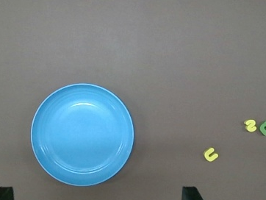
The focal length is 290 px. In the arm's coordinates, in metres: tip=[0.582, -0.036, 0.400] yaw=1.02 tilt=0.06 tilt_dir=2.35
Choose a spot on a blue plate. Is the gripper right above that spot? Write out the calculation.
Blue plate: pixel (81, 134)
Going straight down, the gripper lands at: (109, 111)
Gap right in the picture ≈ -0.055 m
Gap up in the picture ≈ -0.044 m
Picture right, in the arm's axes = (cos(yaw), sin(yaw)) = (cos(1.02), sin(1.02)) = (0.523, 0.852)
Picture up, in the arm's axes = (-sin(yaw), cos(yaw)) = (-0.852, 0.523)
Move = gap right * picture right + gap up * picture up = -0.055 * (0.523, 0.852) + (-0.044) * (-0.852, 0.523) = (0.009, -0.070) m
New position = tip + move = (0.582, -0.036) + (0.009, -0.070) = (0.591, -0.106) m
Length of the move = sqrt(0.009^2 + (-0.070)^2) = 0.071 m
Lined up (within 0.02 m)? 0.071 >= 0.02, so no
